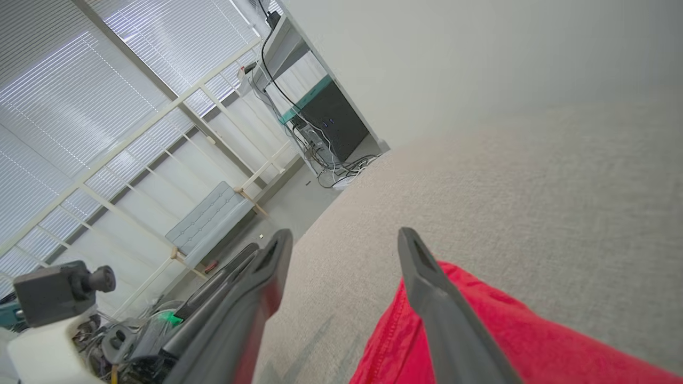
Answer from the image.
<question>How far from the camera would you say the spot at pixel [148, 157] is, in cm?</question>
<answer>239.2 cm.</answer>
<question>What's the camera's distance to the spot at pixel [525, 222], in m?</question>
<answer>0.220 m.</answer>
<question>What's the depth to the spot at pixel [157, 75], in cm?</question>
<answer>228.8 cm.</answer>
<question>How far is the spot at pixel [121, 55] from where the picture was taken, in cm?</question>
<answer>215.4 cm.</answer>
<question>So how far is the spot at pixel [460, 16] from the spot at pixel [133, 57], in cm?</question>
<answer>276.9 cm.</answer>
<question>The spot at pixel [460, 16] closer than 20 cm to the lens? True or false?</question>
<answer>False.</answer>
